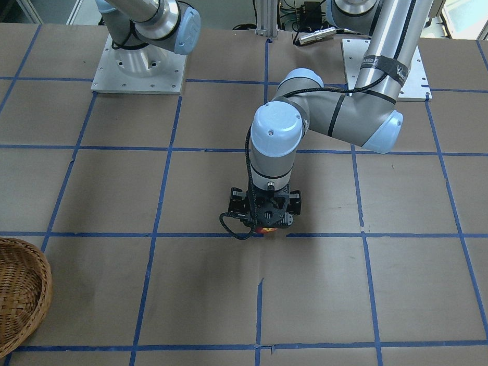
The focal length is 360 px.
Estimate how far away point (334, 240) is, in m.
0.859
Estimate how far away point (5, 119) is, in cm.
98.7
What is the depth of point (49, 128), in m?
0.977
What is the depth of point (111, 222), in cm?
85.3
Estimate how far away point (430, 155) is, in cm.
98.7
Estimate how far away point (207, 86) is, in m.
1.077
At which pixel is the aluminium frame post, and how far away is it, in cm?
(266, 1), 109.0 cm
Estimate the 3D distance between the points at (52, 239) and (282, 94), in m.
0.638
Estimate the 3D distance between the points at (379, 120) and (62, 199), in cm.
76.4
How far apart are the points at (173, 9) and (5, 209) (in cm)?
61.3
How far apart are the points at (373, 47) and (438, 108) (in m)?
0.568
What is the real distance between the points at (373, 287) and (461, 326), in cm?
19.6
